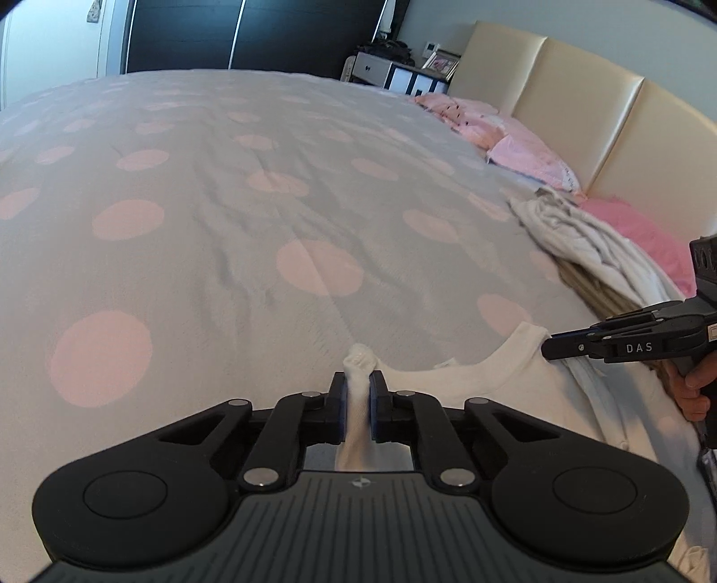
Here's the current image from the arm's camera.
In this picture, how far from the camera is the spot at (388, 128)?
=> 71.2 cm.
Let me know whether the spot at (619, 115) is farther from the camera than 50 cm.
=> Yes.
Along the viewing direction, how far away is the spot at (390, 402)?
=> 10.7 cm.
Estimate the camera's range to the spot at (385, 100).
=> 105.0 cm.
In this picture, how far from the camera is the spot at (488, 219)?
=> 47.0 cm.
